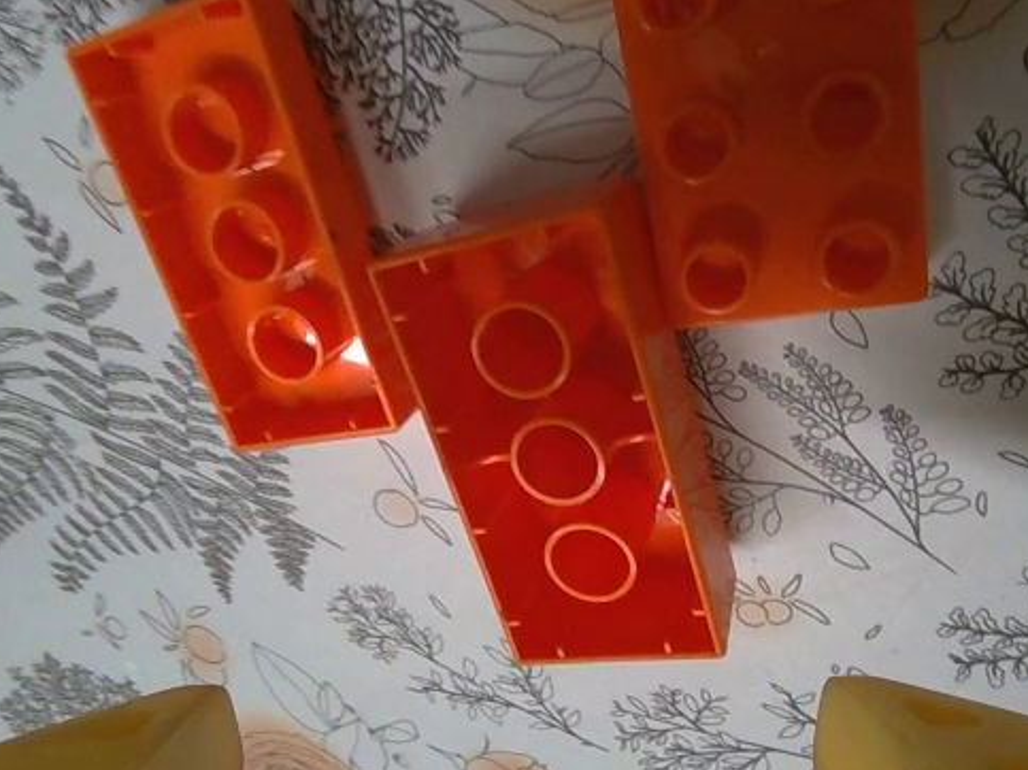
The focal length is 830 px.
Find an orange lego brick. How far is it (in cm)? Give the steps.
Location: (224, 143)
Opposite edges: (169, 7), (347, 435)
Span in the image = sqrt((347 - 169)^2 + (435 - 7)^2) = 464 px
Physical span ≈ 6.3 cm
Distance from the camera = focal length * physical span / span in the image = 830 * 6.3 / 464 = 11.3 cm
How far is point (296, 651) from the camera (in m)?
0.17
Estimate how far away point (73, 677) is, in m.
0.20
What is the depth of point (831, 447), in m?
0.12
